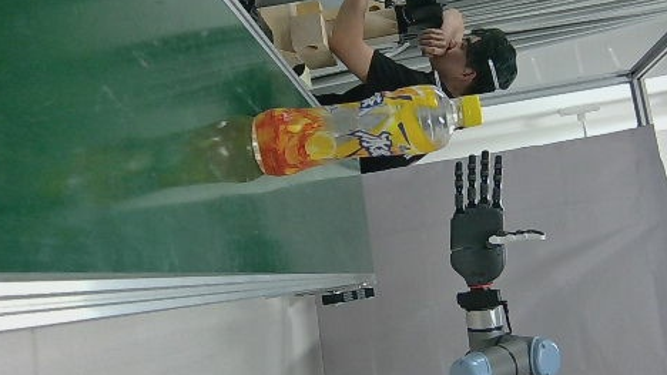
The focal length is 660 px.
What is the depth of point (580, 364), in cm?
159.8
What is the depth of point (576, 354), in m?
1.60
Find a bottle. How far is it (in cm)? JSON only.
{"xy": [411, 120], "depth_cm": 66.6}
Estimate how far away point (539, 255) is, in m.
1.65
